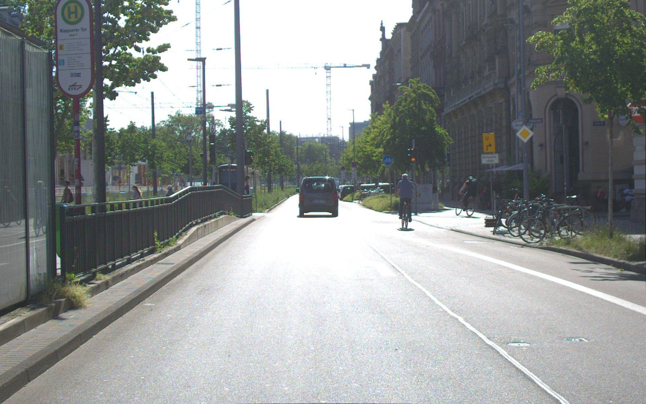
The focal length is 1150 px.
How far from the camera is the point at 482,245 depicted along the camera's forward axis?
28.4m

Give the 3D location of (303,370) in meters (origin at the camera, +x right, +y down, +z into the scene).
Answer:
(-0.14, 1.40, 9.42)

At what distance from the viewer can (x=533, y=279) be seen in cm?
1860

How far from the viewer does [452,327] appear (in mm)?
12326

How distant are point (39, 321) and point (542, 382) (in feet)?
15.6

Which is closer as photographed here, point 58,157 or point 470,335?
point 470,335

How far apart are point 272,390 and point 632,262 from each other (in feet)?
48.0

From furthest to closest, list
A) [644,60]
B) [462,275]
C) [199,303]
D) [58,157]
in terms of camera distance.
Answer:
[644,60] → [462,275] → [199,303] → [58,157]

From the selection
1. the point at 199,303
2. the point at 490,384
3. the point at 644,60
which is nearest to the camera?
the point at 490,384

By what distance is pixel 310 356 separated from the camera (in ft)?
33.2

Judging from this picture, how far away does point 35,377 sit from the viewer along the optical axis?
8.53 meters

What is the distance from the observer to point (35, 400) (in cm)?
805

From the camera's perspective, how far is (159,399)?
26.9 feet

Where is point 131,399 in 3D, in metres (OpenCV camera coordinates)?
(-1.32, 1.39, 8.02)

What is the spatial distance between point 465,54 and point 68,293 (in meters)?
69.6

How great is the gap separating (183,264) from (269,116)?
155 ft

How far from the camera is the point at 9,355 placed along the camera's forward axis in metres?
9.27

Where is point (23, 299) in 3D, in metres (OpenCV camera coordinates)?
(-2.86, 0.97, 11.09)

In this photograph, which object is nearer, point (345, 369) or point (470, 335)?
point (345, 369)

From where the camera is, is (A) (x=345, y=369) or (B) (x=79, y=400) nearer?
(B) (x=79, y=400)

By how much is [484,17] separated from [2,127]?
213ft

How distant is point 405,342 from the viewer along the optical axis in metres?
11.1

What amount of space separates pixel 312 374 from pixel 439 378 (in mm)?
1002
